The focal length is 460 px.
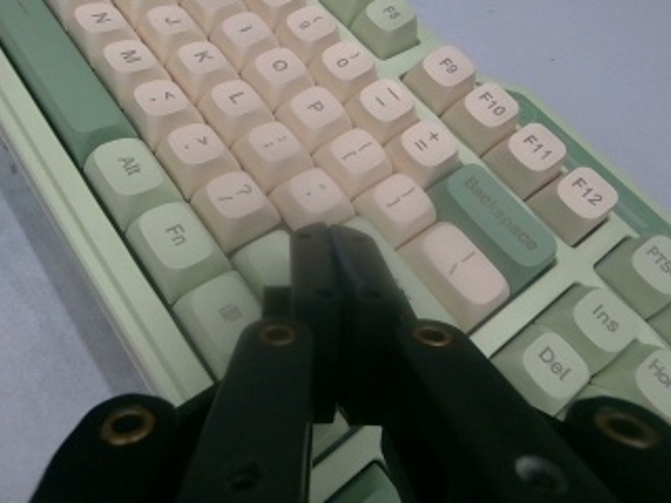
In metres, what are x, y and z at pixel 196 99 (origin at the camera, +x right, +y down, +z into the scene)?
(-0.041, -0.045, 0.131)

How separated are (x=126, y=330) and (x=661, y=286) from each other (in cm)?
13.5

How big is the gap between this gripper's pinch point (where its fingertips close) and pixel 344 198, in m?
0.03

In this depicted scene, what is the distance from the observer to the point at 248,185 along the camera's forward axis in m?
0.12

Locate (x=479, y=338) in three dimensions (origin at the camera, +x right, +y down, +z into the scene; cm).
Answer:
(3.6, 2.2, 11.8)

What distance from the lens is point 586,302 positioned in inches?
4.71

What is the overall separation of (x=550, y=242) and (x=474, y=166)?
2.8 centimetres

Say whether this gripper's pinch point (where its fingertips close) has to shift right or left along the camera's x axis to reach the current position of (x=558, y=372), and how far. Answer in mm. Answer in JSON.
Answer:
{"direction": "right", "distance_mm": 54}

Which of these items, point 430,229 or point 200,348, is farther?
point 430,229

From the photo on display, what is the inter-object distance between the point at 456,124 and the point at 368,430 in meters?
0.10

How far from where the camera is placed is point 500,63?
22.6 centimetres

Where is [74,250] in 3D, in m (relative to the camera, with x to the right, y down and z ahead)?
(-0.065, 0.000, 0.107)

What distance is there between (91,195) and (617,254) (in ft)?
0.47

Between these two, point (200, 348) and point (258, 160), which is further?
point (258, 160)

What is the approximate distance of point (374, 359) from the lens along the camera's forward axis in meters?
0.08

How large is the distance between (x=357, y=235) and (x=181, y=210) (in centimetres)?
4.5

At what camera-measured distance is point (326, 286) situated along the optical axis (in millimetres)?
80

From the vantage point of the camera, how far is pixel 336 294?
0.258ft

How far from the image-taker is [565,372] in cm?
11.2

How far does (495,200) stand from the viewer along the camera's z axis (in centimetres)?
12.9

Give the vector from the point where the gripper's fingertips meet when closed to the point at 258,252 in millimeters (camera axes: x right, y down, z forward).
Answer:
(-16, -8, -4)

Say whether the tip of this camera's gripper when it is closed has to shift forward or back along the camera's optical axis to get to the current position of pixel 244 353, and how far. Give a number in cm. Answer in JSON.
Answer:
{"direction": "back", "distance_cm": 4.5}

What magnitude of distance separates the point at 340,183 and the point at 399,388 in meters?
0.07

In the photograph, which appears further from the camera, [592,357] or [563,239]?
[563,239]

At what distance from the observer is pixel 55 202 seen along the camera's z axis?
110 millimetres
